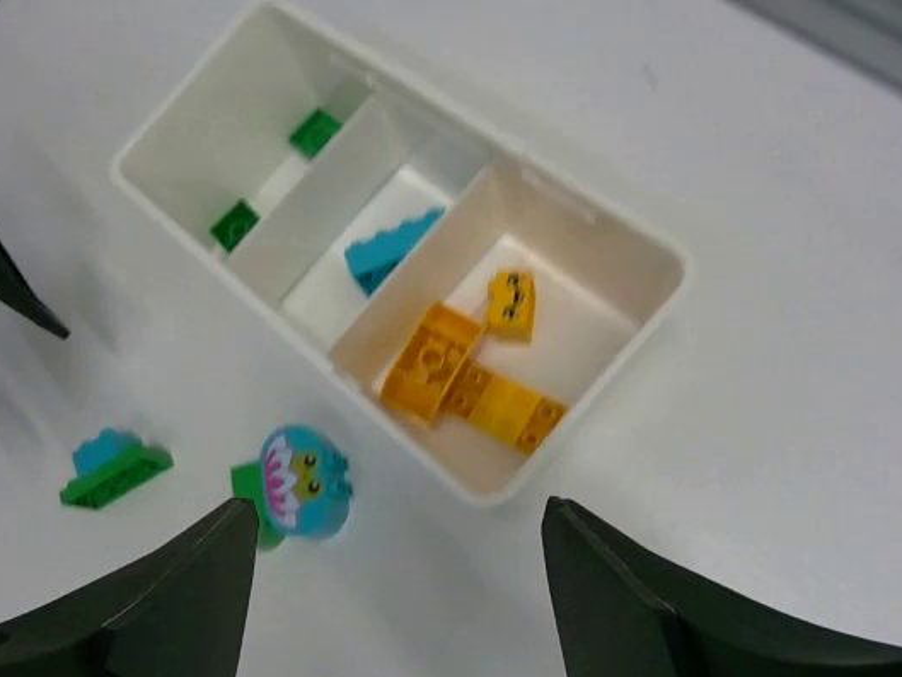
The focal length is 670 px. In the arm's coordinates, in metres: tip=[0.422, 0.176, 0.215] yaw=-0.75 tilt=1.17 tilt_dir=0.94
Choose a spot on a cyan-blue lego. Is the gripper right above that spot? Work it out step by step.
Cyan-blue lego: pixel (109, 444)
Going straight down, the gripper lands at: (515, 576)
Offset right in the picture ≈ -0.243 m
Offset up in the picture ≈ 0.084 m
Picture right, in the arm's axes = (cos(yaw), sin(yaw)) = (cos(-0.75), sin(-0.75)) = (0.732, -0.682)
Picture up, in the arm's axes = (-sin(yaw), cos(yaw)) = (0.682, 0.732)
Move = offset right × picture right + offset up × picture up = -0.243 × (0.732, -0.682) + 0.084 × (0.682, 0.732) = (-0.121, 0.227) m
New position = tip + move = (0.422, 0.176) + (-0.121, 0.227) = (0.301, 0.403) m
Length of the move = √((-0.121)² + 0.227²) = 0.257 m
Lined up (within 0.02 m)? 0.257 ≥ 0.02, so no
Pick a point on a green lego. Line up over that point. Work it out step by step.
Green lego: pixel (318, 123)
Going straight down, the gripper lands at: (515, 576)
Offset right in the picture ≈ -0.114 m
Offset up in the picture ≈ 0.298 m
Picture right, in the arm's axes = (cos(yaw), sin(yaw)) = (cos(-0.75), sin(-0.75)) = (0.732, -0.682)
Picture up, in the arm's axes = (-sin(yaw), cos(yaw)) = (0.682, 0.732)
Move = offset right × picture right + offset up × picture up = -0.114 × (0.732, -0.682) + 0.298 × (0.682, 0.732) = (0.120, 0.296) m
New position = tip + move = (0.422, 0.176) + (0.120, 0.296) = (0.542, 0.472) m
Length of the move = √(0.120² + 0.296²) = 0.319 m
Lined up before moving (within 0.02 m)? 0.319 ≥ 0.02, so no
